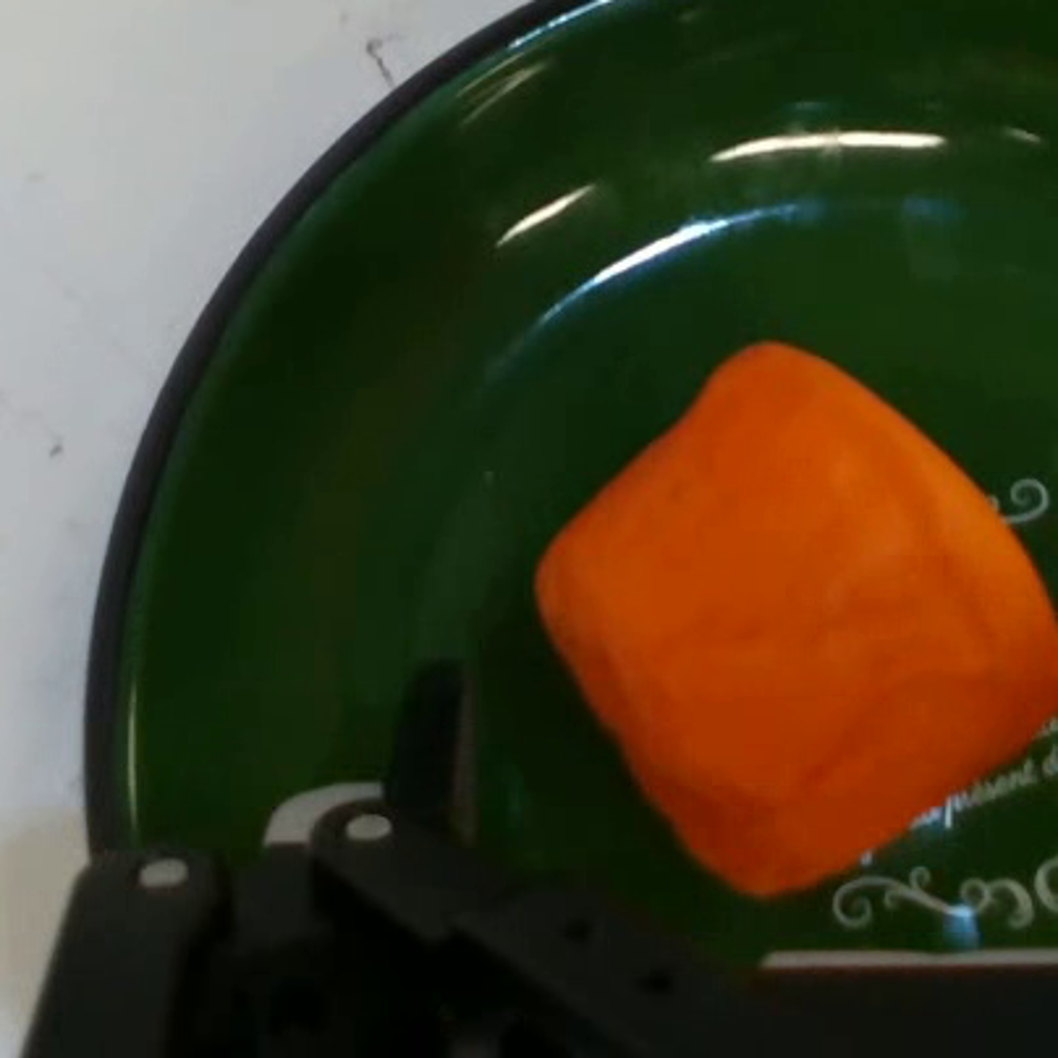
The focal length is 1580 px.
Input: The green plate seen at (1027,168) stays put; if you carried the orange block seen at (813,637) there, would you move it right or left across the image?
Output: right
Input: Estimate the width of the orange block seen at (813,637): is it below 0.025 m? (Y/N)
Output: N
Input: Assuming the orange block seen at (813,637) stays put, should the green plate seen at (1027,168) be carried down or up in the picture to reach it?
Output: down
